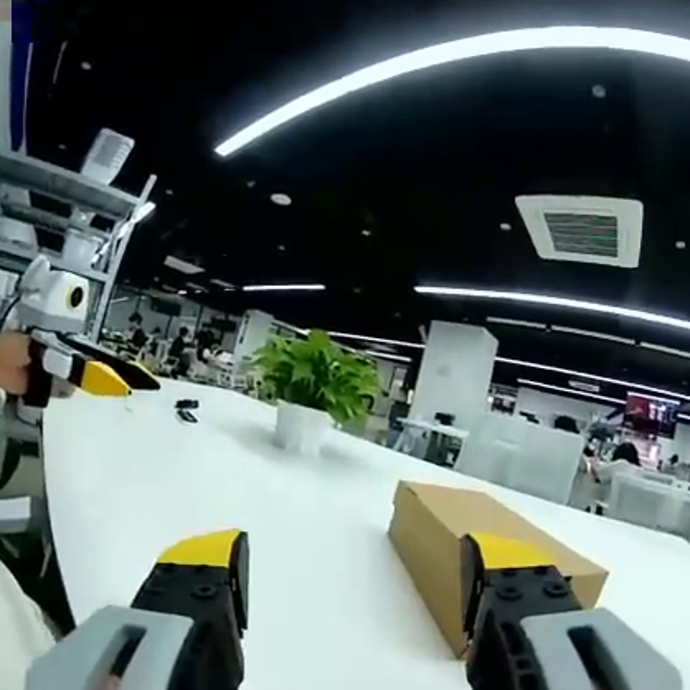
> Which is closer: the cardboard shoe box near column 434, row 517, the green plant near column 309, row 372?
cardboard shoe box
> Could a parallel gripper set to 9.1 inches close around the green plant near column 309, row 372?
Yes.
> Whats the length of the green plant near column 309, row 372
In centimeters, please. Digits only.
33.8
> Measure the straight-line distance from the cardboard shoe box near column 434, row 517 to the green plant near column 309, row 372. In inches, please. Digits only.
22.2
